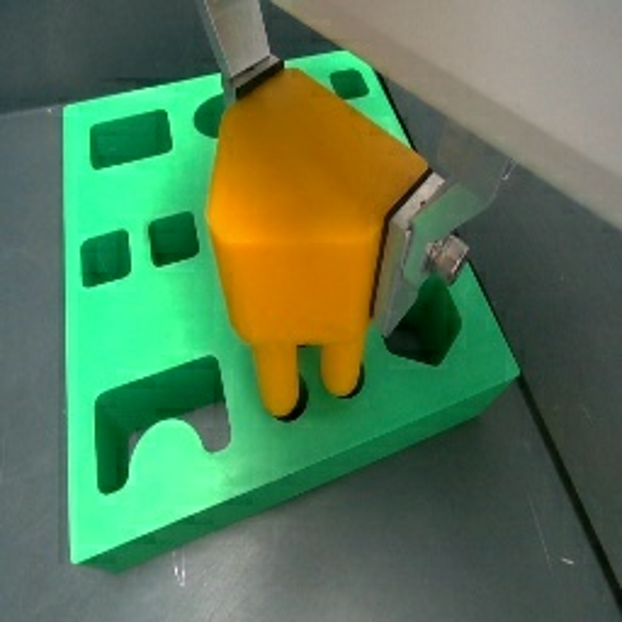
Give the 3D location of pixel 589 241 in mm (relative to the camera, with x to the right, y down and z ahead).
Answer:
(176, -32, 232)

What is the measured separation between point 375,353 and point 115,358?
136mm

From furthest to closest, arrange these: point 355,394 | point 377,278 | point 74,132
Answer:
point 74,132 > point 355,394 > point 377,278

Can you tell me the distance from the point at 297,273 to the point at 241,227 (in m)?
0.02

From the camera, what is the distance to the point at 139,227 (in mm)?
227

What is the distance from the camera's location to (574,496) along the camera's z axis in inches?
8.99

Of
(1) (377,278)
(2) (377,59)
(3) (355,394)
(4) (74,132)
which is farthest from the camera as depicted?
(4) (74,132)

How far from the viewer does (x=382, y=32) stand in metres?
0.07

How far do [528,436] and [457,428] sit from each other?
4.6 centimetres

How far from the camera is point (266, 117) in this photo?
5.49 inches

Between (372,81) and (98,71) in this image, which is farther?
(98,71)

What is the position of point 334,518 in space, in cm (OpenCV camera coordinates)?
(1.7, 8.9, 21.7)

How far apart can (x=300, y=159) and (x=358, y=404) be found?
0.10 metres

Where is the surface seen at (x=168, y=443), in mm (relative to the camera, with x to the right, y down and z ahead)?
(-64, 47, 179)

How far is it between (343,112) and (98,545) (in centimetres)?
16.8

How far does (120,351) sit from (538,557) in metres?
0.25

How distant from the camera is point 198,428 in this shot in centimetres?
23.1

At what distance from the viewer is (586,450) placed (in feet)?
0.73

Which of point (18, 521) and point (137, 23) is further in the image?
point (137, 23)

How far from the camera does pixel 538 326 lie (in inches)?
9.74

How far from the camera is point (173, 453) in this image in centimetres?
17.8

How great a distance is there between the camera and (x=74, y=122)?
25.9cm
